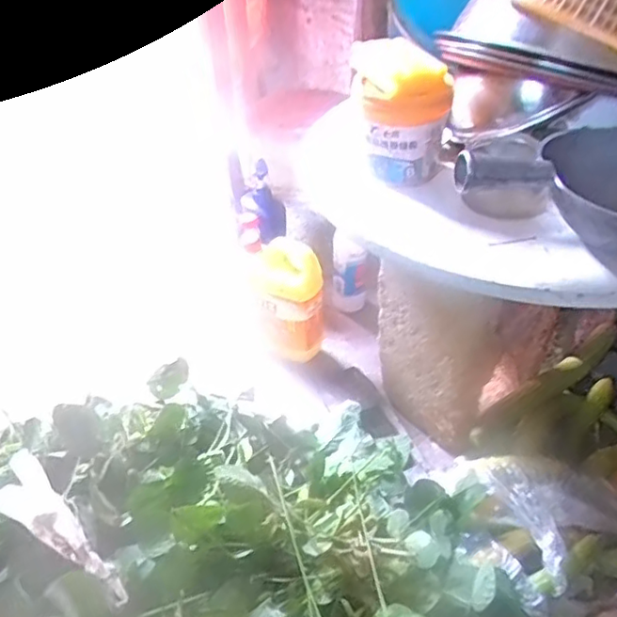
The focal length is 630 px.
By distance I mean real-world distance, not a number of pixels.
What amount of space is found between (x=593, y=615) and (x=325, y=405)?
0.478m

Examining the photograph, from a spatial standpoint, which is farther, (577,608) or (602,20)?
(602,20)

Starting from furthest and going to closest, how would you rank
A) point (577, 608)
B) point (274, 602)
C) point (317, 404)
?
point (317, 404) > point (577, 608) > point (274, 602)

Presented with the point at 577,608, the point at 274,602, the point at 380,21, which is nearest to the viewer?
the point at 274,602

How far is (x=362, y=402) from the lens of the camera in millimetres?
1028

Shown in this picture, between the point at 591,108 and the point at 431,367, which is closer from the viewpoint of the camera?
the point at 591,108

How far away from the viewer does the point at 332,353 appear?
3.861 feet

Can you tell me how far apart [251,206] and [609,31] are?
69.3cm

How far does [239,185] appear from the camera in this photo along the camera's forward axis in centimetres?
136.1

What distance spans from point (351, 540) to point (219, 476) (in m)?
0.149

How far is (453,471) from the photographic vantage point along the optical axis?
85.7cm

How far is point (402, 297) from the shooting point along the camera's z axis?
943 millimetres

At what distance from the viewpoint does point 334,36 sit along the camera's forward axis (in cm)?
178.6

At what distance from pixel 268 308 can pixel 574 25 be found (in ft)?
1.983

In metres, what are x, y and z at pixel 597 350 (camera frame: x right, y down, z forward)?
(0.530, 0.077, 1.159)

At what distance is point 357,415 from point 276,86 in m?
1.391

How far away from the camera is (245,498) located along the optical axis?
64.8 centimetres

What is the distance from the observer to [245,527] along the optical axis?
0.686 metres

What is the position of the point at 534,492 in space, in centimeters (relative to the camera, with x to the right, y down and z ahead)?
(28.7, 23.4, 80.4)

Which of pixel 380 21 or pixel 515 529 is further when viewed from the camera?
pixel 380 21

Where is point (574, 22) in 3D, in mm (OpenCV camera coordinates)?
(326, -352, 777)

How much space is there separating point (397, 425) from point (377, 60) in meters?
0.547

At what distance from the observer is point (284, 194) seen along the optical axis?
149.0 centimetres
